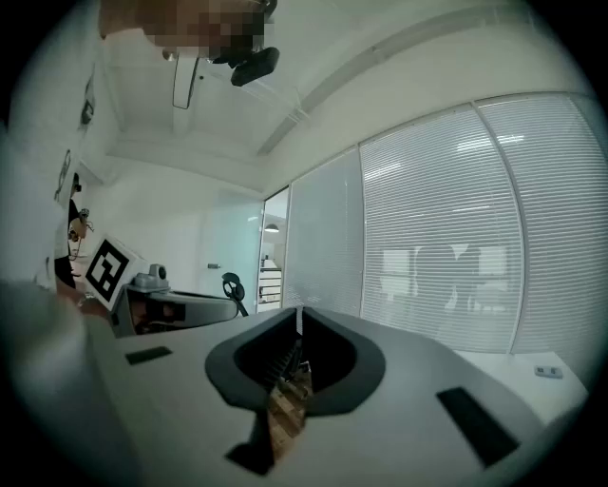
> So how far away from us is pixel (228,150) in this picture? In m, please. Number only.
2.23
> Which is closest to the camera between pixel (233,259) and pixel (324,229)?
pixel (324,229)
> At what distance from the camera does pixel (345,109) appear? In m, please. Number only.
1.35
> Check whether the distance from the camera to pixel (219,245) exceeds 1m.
yes
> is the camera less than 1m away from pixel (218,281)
no
